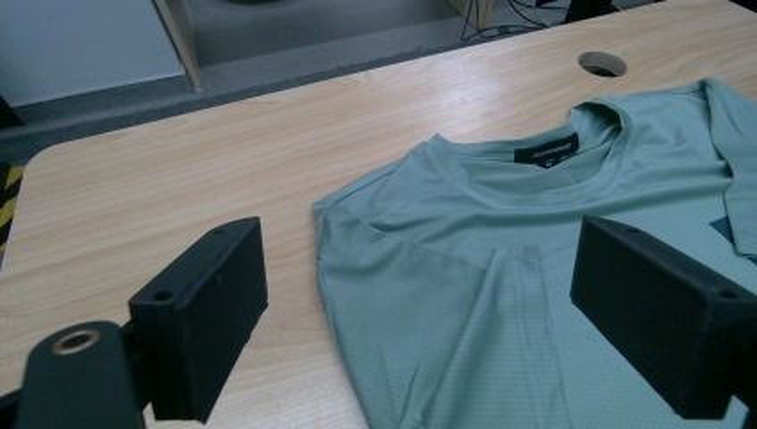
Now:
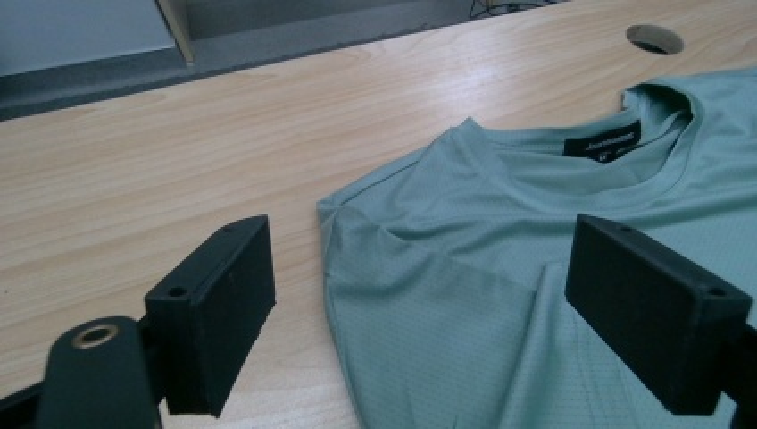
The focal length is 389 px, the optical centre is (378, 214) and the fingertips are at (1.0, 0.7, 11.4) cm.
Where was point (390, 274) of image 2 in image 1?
[369, 257]
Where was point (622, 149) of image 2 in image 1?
[564, 156]
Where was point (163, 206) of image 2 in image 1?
[188, 209]
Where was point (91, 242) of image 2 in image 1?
[132, 238]
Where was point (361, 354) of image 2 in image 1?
[345, 317]
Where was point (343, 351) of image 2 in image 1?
[331, 314]
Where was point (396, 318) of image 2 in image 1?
[373, 291]
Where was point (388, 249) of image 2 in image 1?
[368, 238]
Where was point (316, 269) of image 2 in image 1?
[311, 255]
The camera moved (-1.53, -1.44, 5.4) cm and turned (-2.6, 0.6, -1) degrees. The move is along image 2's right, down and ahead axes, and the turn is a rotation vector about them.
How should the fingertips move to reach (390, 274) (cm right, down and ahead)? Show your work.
In image 1: (369, 257)
Lens distortion: small
Without the rotation = (369, 257) rotated by (2.6, -0.6, 1) degrees = (364, 239)
Parallax in y = 239 - 274 = -35 px
Pixels from centre = 239 - 214 = 25 px
Depth = (focal length × move down - pixels from centre × move ahead) / parallax = (389 × (-1.44) - 25 × 5.4) / (-35) = (-560.16 - 135) / (-35) = -695.16 / (-35) = 19.9 cm
Right of the camera = (x - centre x) × depth / focal length = (390 - 378) × 19.9 / 389 = 0.6 cm
Down from the camera = (y - centre y) × depth / focal length = (274 - 214) × 19.9 / 389 = 3.1 cm
From the fingertips = (right, down, depth) - fingertips = (0.6, 3.1, 19.9) - (1.0, 0.7, 11.4) = (-0.4, 2.4, 8.5) cm
Would closing now pinch that exact spot? no
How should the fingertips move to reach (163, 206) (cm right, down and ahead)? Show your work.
In image 1: (188, 209)
Lens distortion: small
Without the rotation = (188, 209) rotated by (2.6, -0.6, 1) degrees = (183, 188)
Parallax in x = 183 - 163 = 20 px
Pixels from centre = 183 - 378 = -195 px
Depth = (focal length × move right - pixels from centre × move ahead) / parallax = (389 × (-1.53) - (-195) × 5.4) / 20 = (-595.17 - (-1053)) / 20 = 457.83 / 20 = 22.9 cm
Right of the camera = (x - centre x) × depth / focal length = (163 - 378) × 22.9 / 389 = -12.7 cm
Down from the camera = (y - centre y) × depth / focal length = (206 - 214) × 22.9 / 389 = -0.5 cm
From the fingertips = (right, down, depth) - fingertips = (-12.7, -0.5, 22.9) - (1.0, 0.7, 11.4) = (-13.7, -1.2, 11.5) cm
Would closing now pinch that exact spot? no
